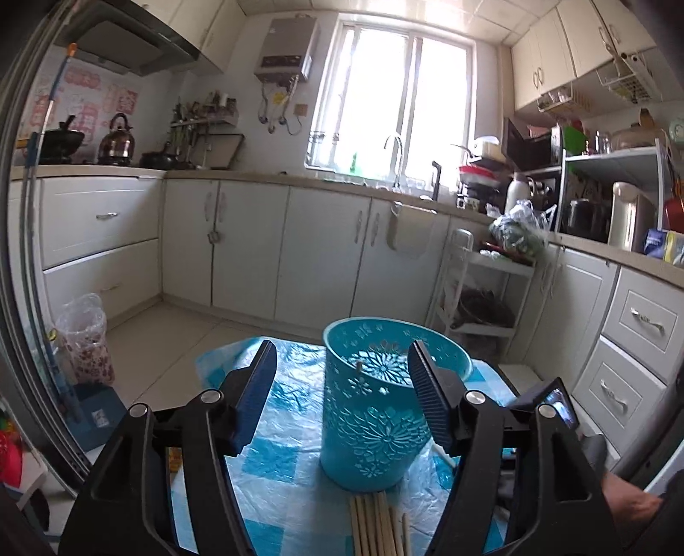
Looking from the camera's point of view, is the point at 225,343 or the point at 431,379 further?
the point at 225,343

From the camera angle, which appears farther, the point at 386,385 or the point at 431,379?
the point at 386,385

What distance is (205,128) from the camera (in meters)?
1.43

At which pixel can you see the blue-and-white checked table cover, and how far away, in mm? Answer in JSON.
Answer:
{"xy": [278, 471], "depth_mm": 213}

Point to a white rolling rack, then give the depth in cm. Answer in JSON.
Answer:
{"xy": [478, 300], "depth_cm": 104.9}

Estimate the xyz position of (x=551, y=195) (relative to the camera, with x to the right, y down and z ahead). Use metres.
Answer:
(1.045, -0.412, 0.939)

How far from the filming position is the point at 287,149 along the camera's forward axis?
1548mm

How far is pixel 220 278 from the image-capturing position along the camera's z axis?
4.074 feet

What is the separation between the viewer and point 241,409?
7.6 cm

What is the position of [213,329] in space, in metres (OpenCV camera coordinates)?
(-0.639, 0.256, 1.195)

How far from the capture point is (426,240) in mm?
1007

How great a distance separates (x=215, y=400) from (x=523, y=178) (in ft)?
4.84

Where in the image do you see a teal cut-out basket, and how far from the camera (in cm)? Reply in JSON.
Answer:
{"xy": [376, 427], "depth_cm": 17.2}

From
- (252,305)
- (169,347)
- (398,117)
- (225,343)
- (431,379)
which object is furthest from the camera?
(398,117)

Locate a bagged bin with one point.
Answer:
(85,338)

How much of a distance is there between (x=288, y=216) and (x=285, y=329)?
1.829 feet

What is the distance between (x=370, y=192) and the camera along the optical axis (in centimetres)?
108.1

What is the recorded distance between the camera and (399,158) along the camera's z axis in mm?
1519

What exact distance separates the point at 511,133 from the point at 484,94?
0.53 m

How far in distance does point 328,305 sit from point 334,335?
39.14 inches

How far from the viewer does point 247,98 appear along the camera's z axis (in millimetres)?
1434
